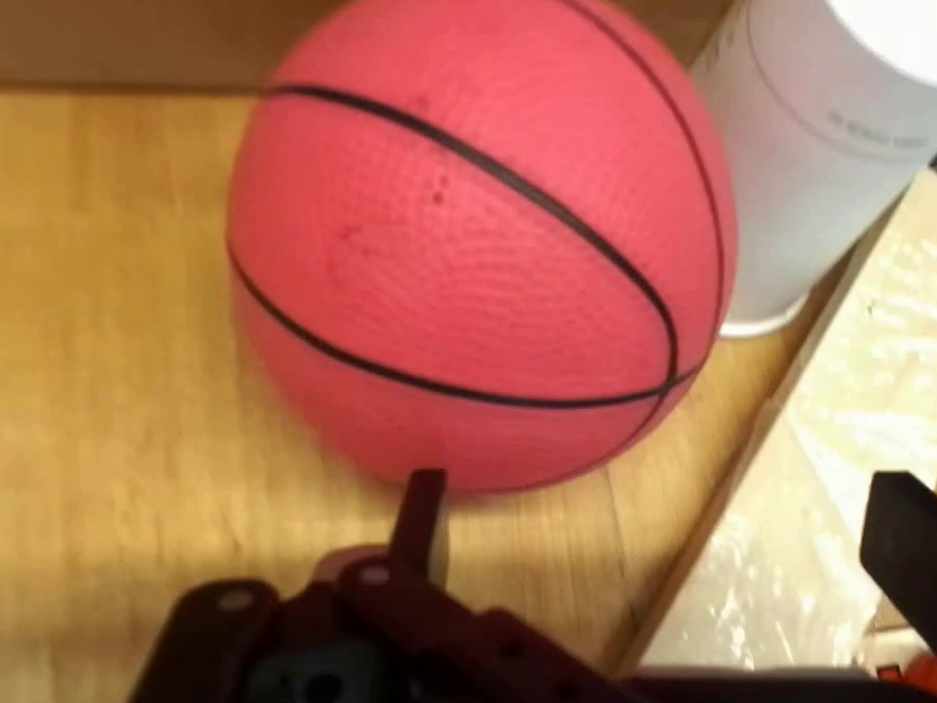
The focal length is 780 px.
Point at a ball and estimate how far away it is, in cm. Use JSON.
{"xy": [477, 245], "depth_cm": 14.3}
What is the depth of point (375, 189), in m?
0.142
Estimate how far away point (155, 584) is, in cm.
20.4
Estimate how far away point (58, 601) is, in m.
0.198
